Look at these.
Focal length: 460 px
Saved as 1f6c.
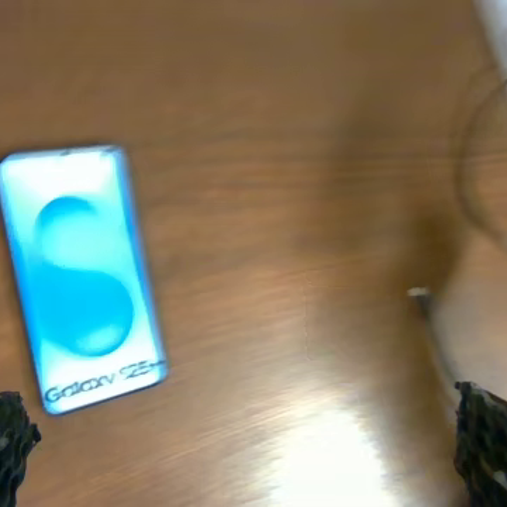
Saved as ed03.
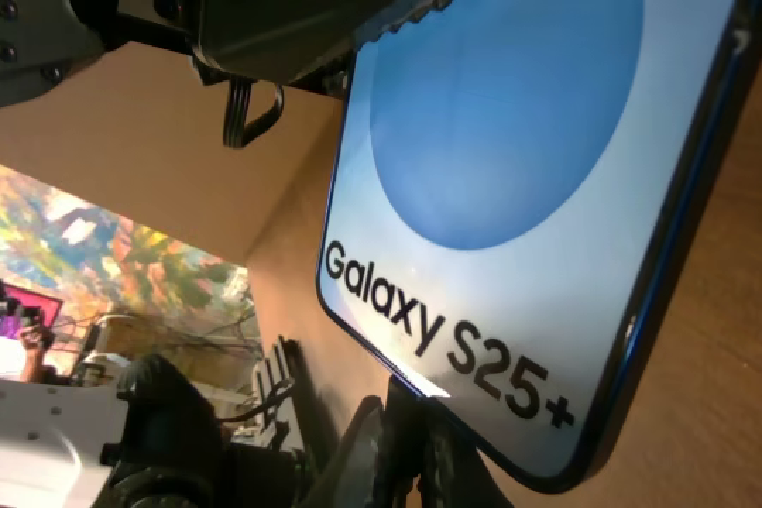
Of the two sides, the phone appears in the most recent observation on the right.
